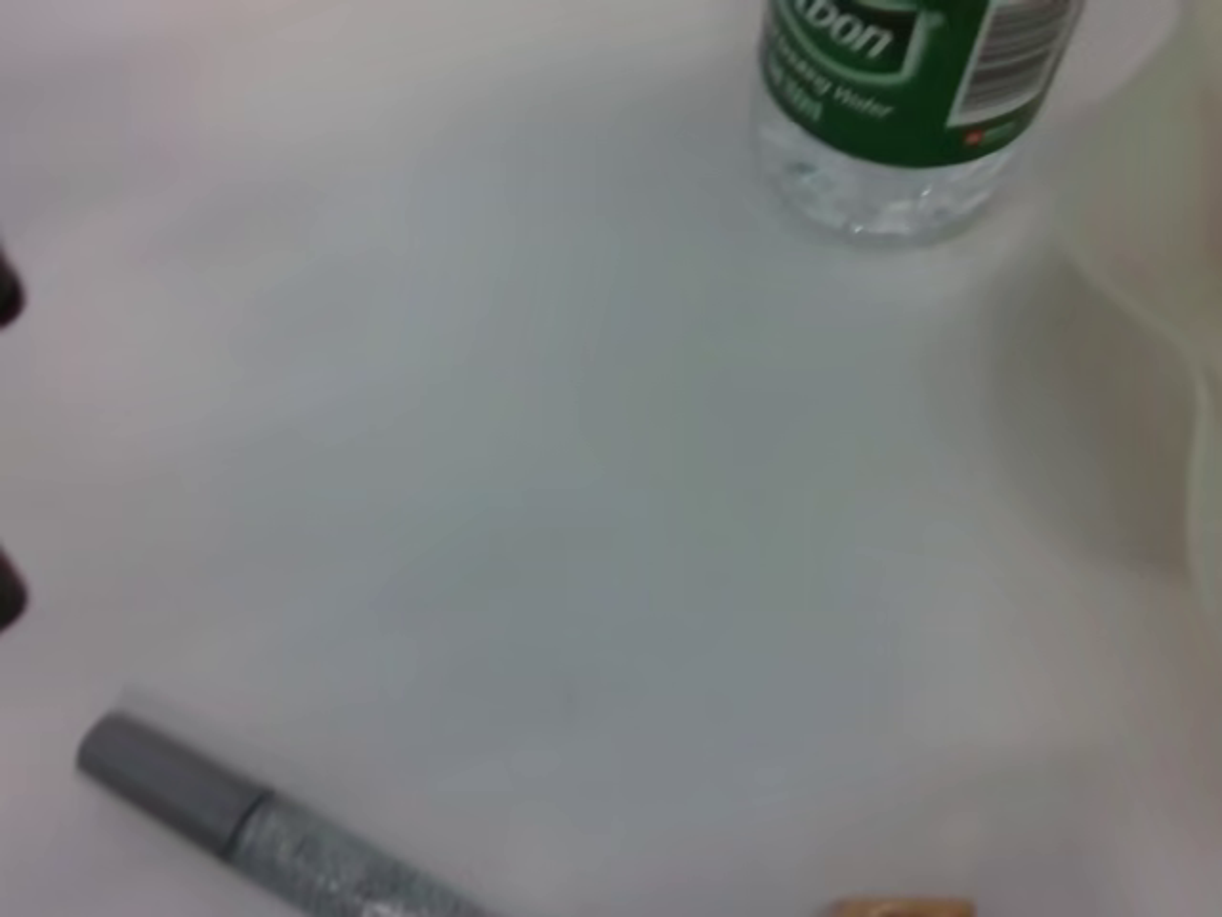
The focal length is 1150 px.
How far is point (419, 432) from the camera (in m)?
0.237
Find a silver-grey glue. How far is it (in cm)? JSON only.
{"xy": [285, 845], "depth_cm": 19.1}
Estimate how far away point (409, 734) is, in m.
0.210
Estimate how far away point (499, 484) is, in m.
0.232
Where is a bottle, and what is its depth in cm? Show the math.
Pixel: (915, 107)
Edges: (757, 122), (1032, 122)
Size in the image = 1032 - 757 = 275 px
Real size ≈ 5.6 cm
Depth = focal length × real size / size in the image = 1150 × 5.6 / 275 = 23.4 cm
